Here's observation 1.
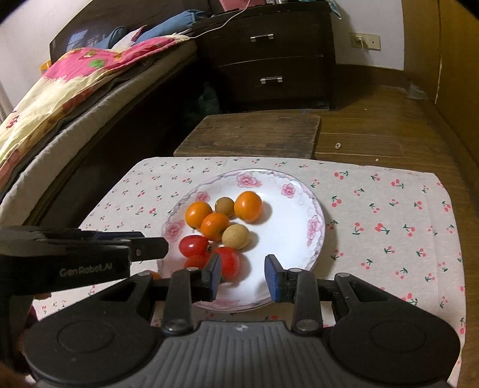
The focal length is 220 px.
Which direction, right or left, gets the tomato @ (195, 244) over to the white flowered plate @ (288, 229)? right
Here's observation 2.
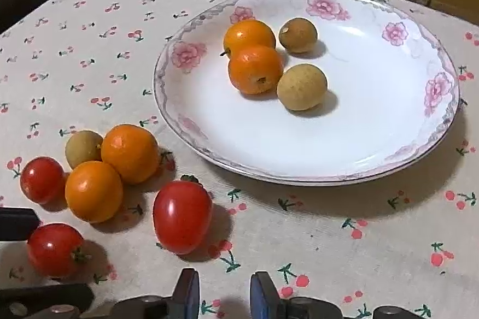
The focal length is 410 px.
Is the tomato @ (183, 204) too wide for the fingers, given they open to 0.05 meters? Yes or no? no
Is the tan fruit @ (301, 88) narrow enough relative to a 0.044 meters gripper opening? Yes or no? yes
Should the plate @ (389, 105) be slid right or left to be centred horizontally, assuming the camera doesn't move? left
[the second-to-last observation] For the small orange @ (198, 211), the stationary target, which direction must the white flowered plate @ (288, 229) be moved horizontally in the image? left
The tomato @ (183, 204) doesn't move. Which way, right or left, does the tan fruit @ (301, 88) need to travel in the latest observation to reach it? left
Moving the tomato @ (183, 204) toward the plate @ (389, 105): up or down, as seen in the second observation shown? up
